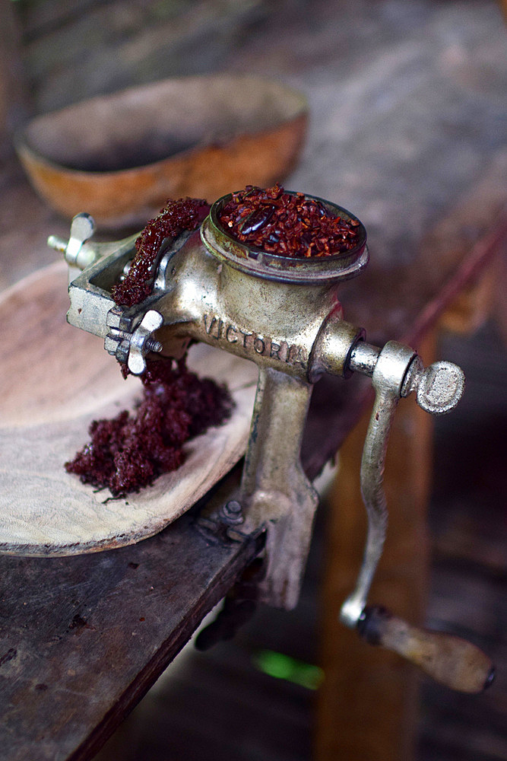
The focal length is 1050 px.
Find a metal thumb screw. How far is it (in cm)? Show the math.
Position in the image: (76, 241)
Endpoints: (69, 264), (84, 212)
Apparent span = √((84 - 69)² + (264 - 212)²) = 54 px
Actual span ≈ 3.2 cm
Distance from the camera = focal length · actual span / apparent span = 1050 · 3.2 / 54 = 62.2 cm
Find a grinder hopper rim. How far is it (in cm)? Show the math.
Position in the image: (284, 263)
Endpoints: (202, 240), (366, 263)
Apparent span = √((366 - 202)² + (263 - 240)²) = 166 px
Actual span ≈ 8.8 cm
Distance from the camera = focal length · actual span / apparent span = 1050 · 8.8 / 166 = 55.7 cm
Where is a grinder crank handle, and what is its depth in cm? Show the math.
Position in the image: (355, 609)
Endpoints: (391, 341), (428, 673)
Apparent span = √((428 - 391)² + (673 - 341)²) = 334 px
Actual span ≈ 20.2 cm
Distance from the camera = focal length · actual span / apparent span = 1050 · 20.2 / 334 = 63.5 cm
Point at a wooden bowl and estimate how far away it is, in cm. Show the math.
Position in the image: (162, 146)
Endpoints: (25, 169), (305, 119)
Apparent span = √((305 - 25)² + (169 - 119)²) = 284 px
Actual span ≈ 25.5 cm
Distance from the camera = focal length · actual span / apparent span = 1050 · 25.5 / 284 = 94.3 cm
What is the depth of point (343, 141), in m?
1.110
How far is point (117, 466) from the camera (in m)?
0.621
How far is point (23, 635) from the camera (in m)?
0.554
